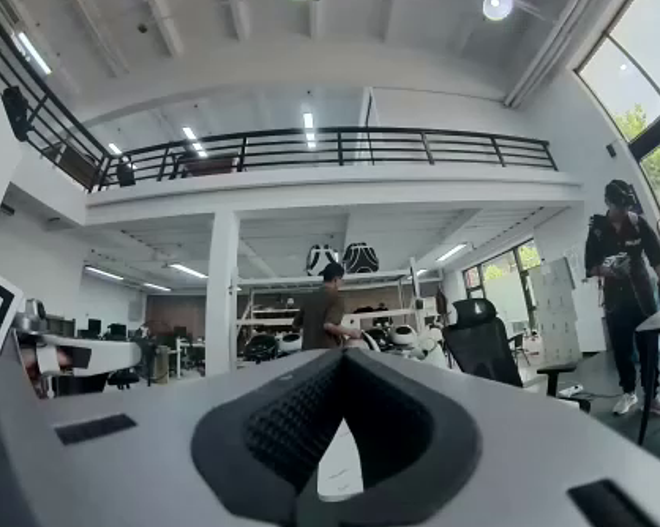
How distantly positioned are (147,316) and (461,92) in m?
10.459

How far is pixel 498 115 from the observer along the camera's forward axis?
330.9 centimetres

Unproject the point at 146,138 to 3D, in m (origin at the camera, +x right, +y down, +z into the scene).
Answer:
(-5.403, -3.422, 5.387)

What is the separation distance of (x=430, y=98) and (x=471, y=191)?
218.9cm

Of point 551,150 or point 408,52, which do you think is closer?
point 551,150

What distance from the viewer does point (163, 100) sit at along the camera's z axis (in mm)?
3260

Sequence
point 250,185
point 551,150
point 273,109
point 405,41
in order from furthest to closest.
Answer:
1. point 273,109
2. point 405,41
3. point 551,150
4. point 250,185

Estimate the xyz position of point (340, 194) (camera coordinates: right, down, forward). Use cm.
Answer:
(11.1, -76.9, 258.7)

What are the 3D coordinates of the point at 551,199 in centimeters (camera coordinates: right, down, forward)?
(322.4, -84.0, 255.9)

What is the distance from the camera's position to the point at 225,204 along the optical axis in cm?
257.7

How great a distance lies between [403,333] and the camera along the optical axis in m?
2.444

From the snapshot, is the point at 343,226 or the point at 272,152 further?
the point at 343,226

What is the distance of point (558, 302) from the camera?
297.6 cm

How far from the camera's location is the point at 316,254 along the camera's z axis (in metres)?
2.653

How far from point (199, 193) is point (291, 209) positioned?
1.158 meters

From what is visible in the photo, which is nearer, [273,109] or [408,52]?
[408,52]

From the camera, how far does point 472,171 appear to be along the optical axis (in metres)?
2.564

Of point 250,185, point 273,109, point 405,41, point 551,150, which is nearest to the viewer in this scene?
point 250,185

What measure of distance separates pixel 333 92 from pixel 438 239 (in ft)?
13.336

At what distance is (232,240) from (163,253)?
3191mm

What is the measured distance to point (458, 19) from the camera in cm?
271.5

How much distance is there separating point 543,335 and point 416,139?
404.4cm

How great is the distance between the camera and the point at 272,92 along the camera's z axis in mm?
4627
